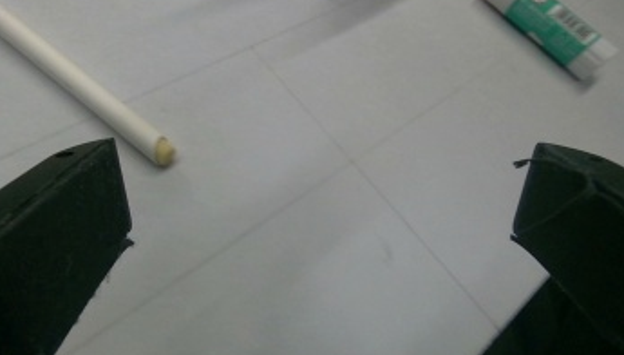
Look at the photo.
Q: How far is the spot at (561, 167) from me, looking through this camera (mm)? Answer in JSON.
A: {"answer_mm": 79}
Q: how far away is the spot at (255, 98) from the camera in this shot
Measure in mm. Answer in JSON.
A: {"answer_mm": 217}
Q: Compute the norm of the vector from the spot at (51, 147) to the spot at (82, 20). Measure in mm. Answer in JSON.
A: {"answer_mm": 83}
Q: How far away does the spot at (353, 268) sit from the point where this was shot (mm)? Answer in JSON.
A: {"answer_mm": 185}
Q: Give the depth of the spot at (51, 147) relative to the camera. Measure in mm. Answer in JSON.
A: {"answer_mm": 179}
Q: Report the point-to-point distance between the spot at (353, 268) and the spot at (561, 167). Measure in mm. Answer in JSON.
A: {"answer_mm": 119}
